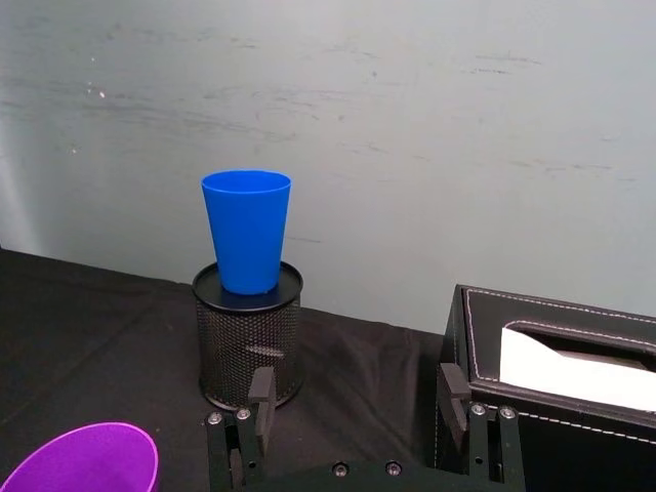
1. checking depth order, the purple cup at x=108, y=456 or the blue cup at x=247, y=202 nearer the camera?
The purple cup
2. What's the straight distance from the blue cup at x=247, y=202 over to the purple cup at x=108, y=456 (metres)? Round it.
0.16 metres
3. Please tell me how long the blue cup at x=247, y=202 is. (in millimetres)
96 millimetres
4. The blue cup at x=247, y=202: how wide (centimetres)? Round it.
5 centimetres
